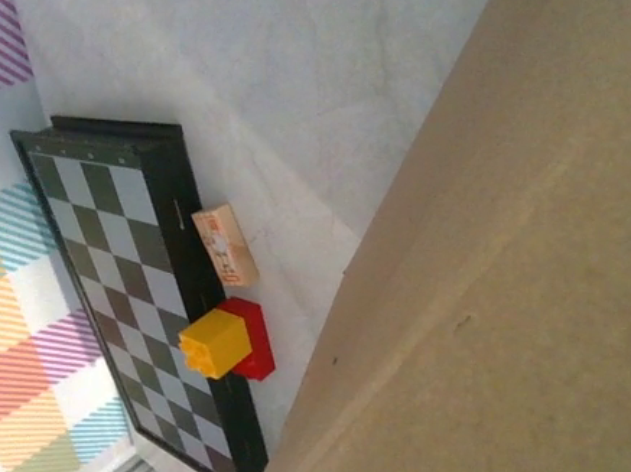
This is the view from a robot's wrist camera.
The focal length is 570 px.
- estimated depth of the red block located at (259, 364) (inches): 18
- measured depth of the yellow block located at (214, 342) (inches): 16
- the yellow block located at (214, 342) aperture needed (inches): 2
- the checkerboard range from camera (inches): 17
